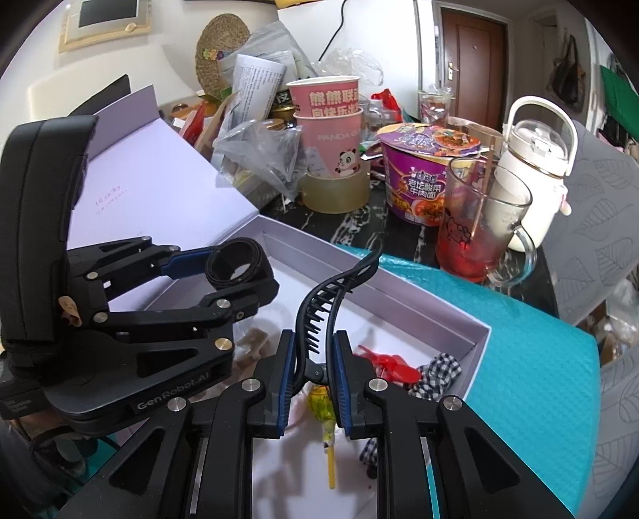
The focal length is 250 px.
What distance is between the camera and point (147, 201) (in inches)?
7.72

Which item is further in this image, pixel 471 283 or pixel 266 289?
pixel 471 283

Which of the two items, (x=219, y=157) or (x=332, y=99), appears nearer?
(x=332, y=99)

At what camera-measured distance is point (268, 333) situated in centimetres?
20.6

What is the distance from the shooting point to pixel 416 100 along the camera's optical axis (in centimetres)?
58.4

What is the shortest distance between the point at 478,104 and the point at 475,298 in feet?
12.12

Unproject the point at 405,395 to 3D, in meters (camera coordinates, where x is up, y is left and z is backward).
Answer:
(-0.040, -0.030, -0.069)

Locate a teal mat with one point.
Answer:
(539, 359)

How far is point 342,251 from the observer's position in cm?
18.4

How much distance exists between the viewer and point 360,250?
265mm

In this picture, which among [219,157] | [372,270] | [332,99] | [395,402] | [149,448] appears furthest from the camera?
[219,157]

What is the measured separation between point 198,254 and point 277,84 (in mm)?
336

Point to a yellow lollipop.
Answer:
(326, 403)

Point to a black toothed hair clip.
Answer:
(320,315)

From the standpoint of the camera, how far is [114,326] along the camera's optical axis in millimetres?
76

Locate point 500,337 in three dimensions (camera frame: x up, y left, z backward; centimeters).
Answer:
(-5.8, -16.5, -16.6)

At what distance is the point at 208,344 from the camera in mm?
91

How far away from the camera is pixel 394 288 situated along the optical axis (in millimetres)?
167

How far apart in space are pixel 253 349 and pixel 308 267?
93mm

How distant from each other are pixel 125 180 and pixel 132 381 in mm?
240

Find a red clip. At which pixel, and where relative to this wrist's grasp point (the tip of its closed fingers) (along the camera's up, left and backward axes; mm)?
(383, 363), offset (-22, -44, -17)
